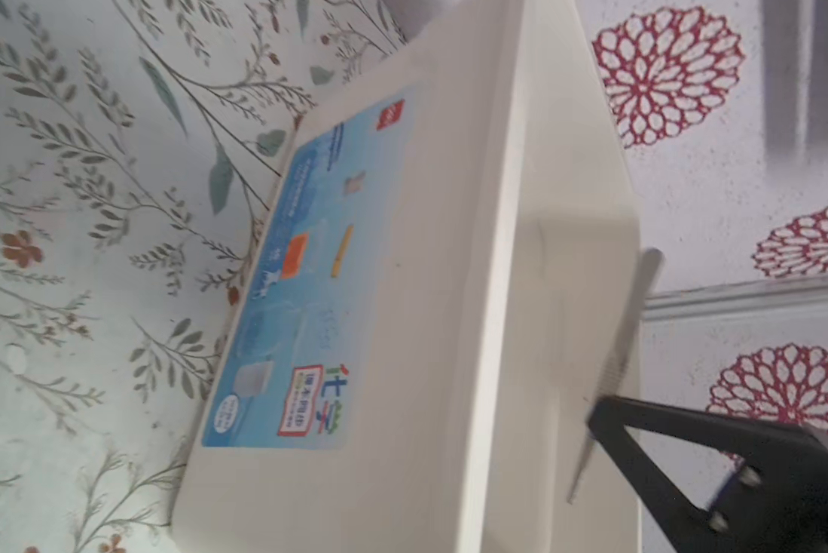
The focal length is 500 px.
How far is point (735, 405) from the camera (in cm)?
79.8
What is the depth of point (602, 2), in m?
0.461
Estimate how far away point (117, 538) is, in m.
0.232
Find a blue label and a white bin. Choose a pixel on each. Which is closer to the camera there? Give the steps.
Blue label: pixel (295, 367), depth ≈ 22.3 cm
White bin: pixel (451, 282), depth ≈ 17.9 cm
Compare the depths: 17.9 < 22.3
Answer: white bin
